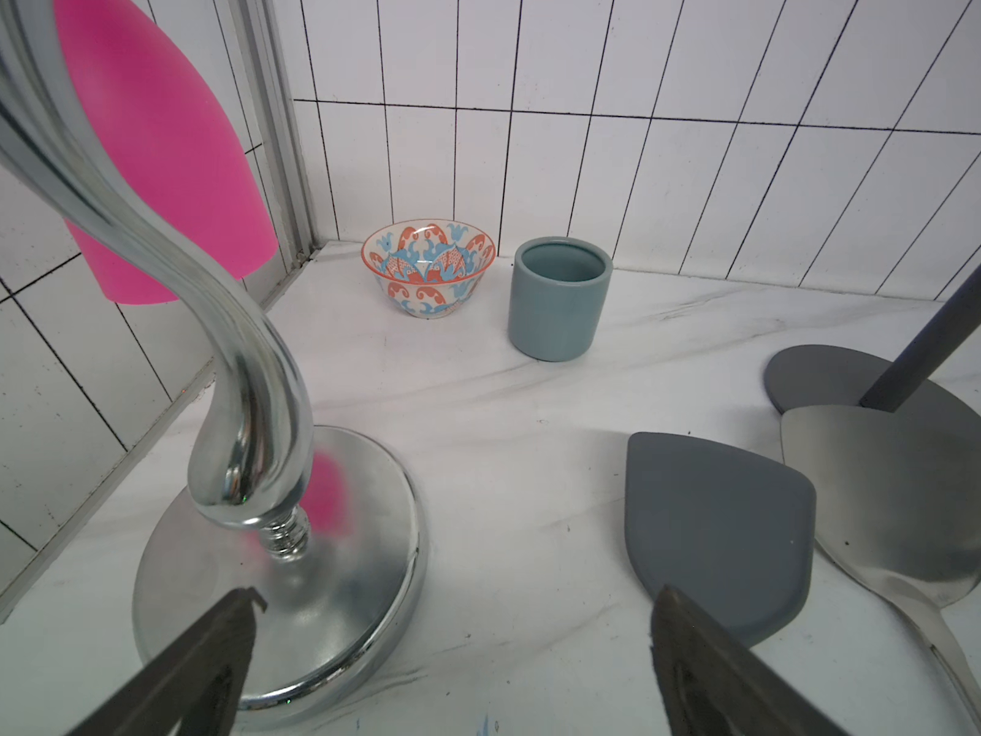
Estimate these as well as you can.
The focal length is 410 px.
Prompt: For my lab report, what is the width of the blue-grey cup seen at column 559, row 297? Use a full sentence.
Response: In reality, the blue-grey cup seen at column 559, row 297 is 2.7 inches wide.

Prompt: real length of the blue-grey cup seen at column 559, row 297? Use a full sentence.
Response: Physically, the blue-grey cup seen at column 559, row 297 is about 3.8 inches in length.

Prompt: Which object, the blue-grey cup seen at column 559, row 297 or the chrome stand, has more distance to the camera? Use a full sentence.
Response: Checking the blue-grey cup seen at column 559, row 297 against the chrome stand, the farther from the camera turns out to be the blue-grey cup.

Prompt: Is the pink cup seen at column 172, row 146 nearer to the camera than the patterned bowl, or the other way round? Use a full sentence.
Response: Of the patterned bowl and the pink cup seen at column 172, row 146, the lower depth value goes to the pink cup.

